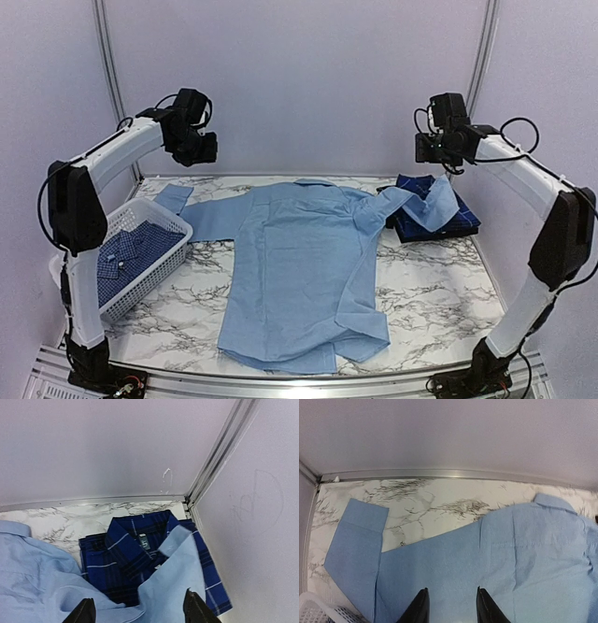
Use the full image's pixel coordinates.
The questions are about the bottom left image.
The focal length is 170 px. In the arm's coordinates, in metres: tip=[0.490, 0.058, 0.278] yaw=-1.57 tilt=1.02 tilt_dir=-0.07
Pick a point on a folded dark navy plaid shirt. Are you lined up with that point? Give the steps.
Folded dark navy plaid shirt: pixel (128, 551)
Spot straight below the gripper: (121, 612)
Error right in the image ≈ 0.013 m
Error up in the image ≈ 0.111 m
Image right, in the arm's axes = (cos(yaw), sin(yaw)) = (cos(-1.57), sin(-1.57)) = (0.001, -1.000)
Image up, in the arm's axes = (-sin(yaw), cos(yaw)) = (1.000, 0.001)
Move = error right × image right + error up × image up = 0.013 × (0.001, -1.000) + 0.111 × (1.000, 0.001) = (0.111, -0.013) m
Target = tip + move = (0.490, 0.058) + (0.111, -0.013) = (0.601, 0.045) m
Distance to move = √(0.111² + (-0.013)²) = 0.112 m
Lined up (within 0.02 m)? 0.112 ≥ 0.02, so no
